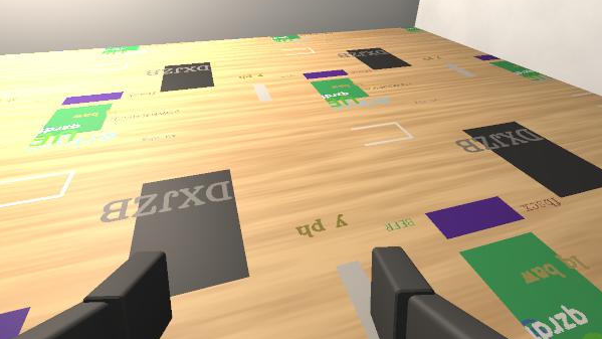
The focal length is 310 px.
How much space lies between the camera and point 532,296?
0.379ft

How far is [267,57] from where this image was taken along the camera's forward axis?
35.8 cm

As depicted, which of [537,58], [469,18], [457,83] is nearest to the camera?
[457,83]

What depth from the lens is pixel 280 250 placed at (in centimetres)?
13.3

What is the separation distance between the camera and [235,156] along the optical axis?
0.632ft

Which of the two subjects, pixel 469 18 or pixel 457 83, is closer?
pixel 457 83

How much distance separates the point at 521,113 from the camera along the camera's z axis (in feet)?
0.79

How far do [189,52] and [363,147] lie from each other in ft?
0.91

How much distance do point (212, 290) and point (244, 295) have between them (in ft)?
0.04

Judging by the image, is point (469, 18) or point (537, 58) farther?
point (469, 18)

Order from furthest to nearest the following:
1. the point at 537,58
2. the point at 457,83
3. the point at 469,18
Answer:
the point at 469,18 > the point at 537,58 > the point at 457,83

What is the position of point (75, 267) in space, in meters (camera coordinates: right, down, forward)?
(-0.092, 0.040, 0.127)

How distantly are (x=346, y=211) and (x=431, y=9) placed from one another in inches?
16.79

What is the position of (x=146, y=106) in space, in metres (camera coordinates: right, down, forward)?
(-0.126, -0.052, 0.252)

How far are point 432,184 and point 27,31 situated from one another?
465 millimetres

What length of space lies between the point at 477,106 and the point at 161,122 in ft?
0.82

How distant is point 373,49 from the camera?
1.265 feet

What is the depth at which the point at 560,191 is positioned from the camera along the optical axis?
164 millimetres

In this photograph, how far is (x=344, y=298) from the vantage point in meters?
0.12

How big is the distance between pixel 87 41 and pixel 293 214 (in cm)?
39.1

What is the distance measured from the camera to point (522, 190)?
165 mm

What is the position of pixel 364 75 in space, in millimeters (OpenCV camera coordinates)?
(64, -94, 309)
